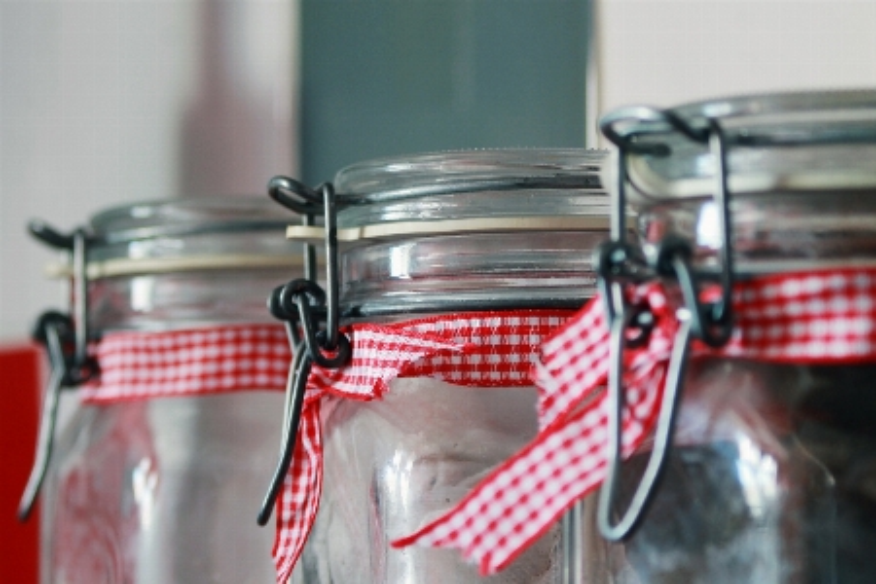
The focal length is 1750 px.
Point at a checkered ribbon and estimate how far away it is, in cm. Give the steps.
Position in the image: (189, 363)
Edge pixels: (82, 388), (289, 353)
Size in pixels = √((289 − 82)² + (388 − 353)²) = 210 px
True size ≈ 6.3 cm
Distance = focal length × true size ÷ size in pixels = 1750 × 6.3 ÷ 210 = 52.5 cm
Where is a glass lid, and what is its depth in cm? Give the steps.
Position in the image: (472, 185)
Edge pixels: (335, 191), (600, 180)
Size in pixels = √((600 − 335)² + (191 − 180)²) = 265 px
True size ≈ 6.8 cm
Distance = focal length × true size ÷ size in pixels = 1750 × 6.8 ÷ 265 = 44.9 cm
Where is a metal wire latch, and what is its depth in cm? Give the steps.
Position in the image: (637, 322)
Edge pixels: (625, 536), (672, 111)
Size in pixels = √((672 − 625)² + (536 − 111)²) = 428 px
True size ≈ 9.2 cm
Distance = focal length × true size ÷ size in pixels = 1750 × 9.2 ÷ 428 = 37.6 cm
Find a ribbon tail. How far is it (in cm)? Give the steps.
Position in the image: (538, 483)
Edge pixels: (394, 546), (662, 376)
Size in pixels = √((662 − 394)² + (546 − 376)²) = 317 px
True size ≈ 7.1 cm
Distance = focal length × true size ÷ size in pixels = 1750 × 7.1 ÷ 317 = 39.2 cm
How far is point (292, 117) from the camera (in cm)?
72.1
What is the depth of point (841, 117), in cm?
37.1
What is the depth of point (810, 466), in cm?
38.5
